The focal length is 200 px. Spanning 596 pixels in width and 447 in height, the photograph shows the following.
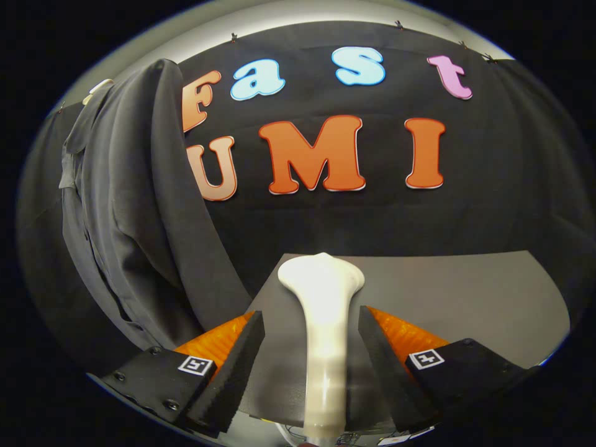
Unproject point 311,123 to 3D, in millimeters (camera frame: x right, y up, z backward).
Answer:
(47, 435, -681)

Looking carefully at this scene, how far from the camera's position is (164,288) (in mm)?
167

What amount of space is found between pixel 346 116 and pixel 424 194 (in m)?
0.477

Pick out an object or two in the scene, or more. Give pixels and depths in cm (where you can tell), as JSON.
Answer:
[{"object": "pale hanger", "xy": [95, 89]}, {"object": "dark grey shirt", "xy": [124, 205]}, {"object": "white garment steamer", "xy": [321, 280], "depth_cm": 24.5}, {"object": "black cloth wall", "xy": [503, 205]}, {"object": "grey table", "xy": [465, 292], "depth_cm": 20.6}]

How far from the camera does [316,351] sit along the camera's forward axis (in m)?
0.164

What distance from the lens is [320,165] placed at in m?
0.740

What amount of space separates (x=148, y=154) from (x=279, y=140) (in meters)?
0.656

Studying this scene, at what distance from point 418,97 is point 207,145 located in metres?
0.923

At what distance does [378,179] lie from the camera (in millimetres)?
734

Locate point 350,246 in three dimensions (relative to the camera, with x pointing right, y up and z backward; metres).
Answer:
(0.229, -0.113, -0.864)

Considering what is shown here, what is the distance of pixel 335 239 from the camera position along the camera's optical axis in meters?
0.862

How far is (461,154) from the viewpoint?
61.3cm

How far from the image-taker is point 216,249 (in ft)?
0.724

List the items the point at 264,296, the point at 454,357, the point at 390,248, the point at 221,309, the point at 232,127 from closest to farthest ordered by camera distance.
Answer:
the point at 454,357, the point at 221,309, the point at 264,296, the point at 232,127, the point at 390,248

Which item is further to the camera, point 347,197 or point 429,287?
point 347,197

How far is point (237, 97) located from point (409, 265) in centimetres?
90.7

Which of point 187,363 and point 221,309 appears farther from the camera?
point 221,309

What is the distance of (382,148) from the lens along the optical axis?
26.88 inches
